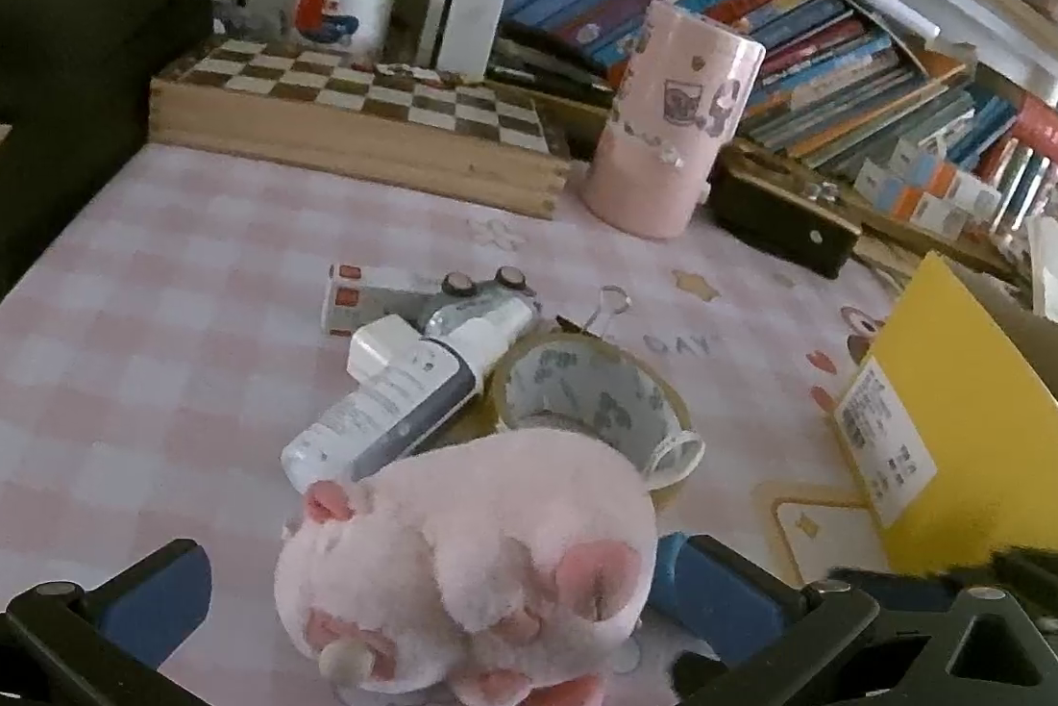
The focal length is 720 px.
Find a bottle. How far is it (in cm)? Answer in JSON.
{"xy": [381, 420], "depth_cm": 24.3}
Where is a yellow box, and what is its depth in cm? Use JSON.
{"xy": [990, 425], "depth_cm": 25.4}
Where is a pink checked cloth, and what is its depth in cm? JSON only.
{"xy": [125, 403], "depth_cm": 26.9}
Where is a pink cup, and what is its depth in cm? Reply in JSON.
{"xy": [691, 73], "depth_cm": 43.7}
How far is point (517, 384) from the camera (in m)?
0.293
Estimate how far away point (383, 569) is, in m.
0.181
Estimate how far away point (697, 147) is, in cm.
46.8
